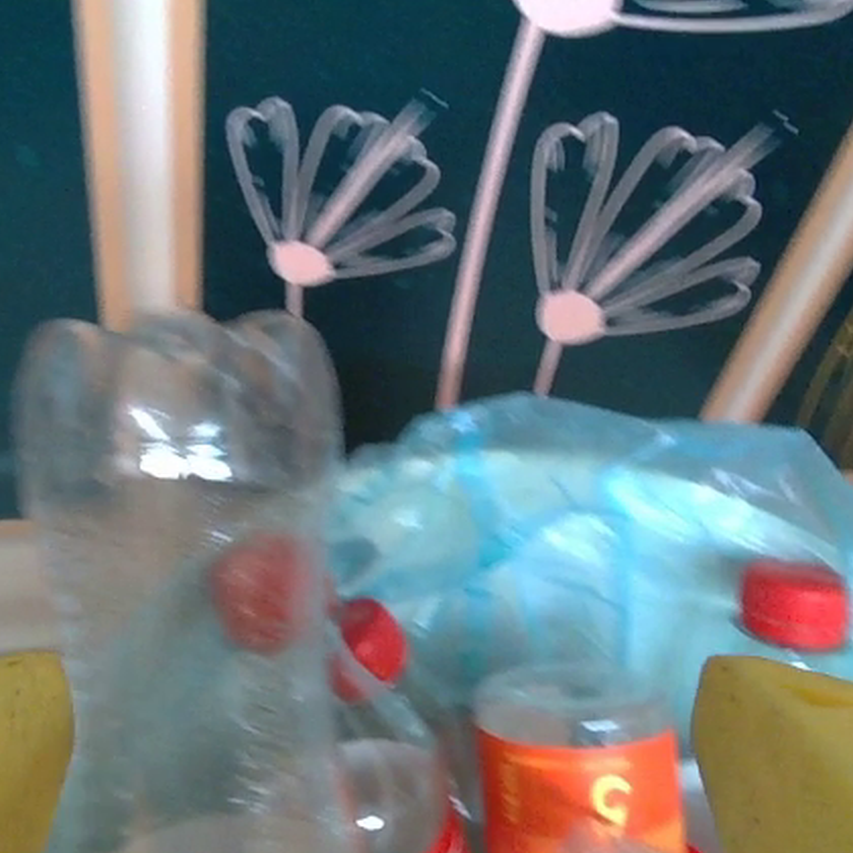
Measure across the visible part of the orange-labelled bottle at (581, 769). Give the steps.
Actual size ≈ 5.4 cm
Opposite edges: (482, 779), (678, 761)
Size in pixels = sqrt((678 - 482)^2 + (779 - 761)^2) = 197 px
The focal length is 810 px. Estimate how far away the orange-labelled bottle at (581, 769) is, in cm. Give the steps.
Distance = focal length * actual size / size in pixels = 810 * 5.4 / 197 = 22.2 cm
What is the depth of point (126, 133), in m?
0.315
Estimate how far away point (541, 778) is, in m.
0.212
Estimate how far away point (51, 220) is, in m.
0.333
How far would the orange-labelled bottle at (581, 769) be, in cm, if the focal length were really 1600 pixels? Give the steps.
Distance = focal length * actual size / size in pixels = 1600 * 5.4 / 197 = 43.9 cm
